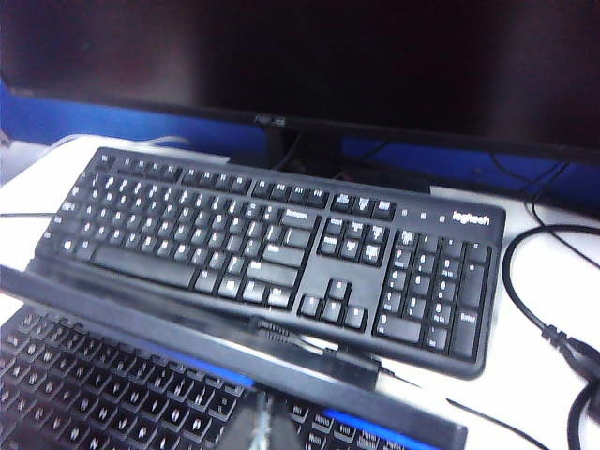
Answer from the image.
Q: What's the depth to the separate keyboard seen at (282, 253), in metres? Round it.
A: 0.38 metres
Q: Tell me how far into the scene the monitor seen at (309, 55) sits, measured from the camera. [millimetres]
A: 302 millimetres
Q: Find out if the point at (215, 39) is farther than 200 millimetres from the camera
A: Yes
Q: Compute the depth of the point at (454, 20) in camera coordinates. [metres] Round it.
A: 0.25 metres
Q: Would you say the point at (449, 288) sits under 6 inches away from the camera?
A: No
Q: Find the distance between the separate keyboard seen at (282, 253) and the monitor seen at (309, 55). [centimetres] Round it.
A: 17 centimetres
